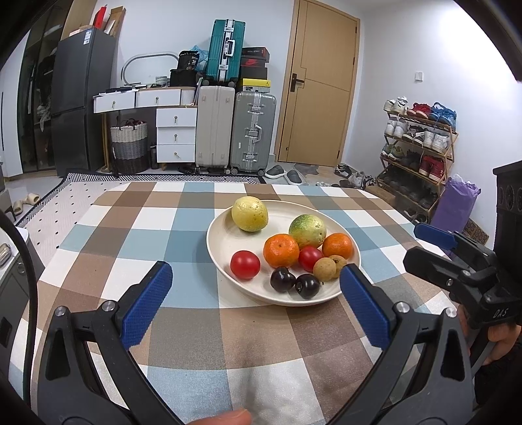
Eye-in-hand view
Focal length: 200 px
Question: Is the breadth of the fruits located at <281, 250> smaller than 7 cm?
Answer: yes

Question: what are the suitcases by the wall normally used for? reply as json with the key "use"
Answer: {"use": "carrying clothes and belongings when travelling"}

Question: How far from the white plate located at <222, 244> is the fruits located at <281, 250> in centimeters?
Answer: 8.0 cm

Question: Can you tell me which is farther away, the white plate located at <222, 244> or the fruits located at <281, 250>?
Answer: the white plate

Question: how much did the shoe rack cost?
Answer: can't tell from the photo

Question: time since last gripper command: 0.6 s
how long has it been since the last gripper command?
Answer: 0.6 s

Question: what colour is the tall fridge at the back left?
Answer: the tall fridge is black.

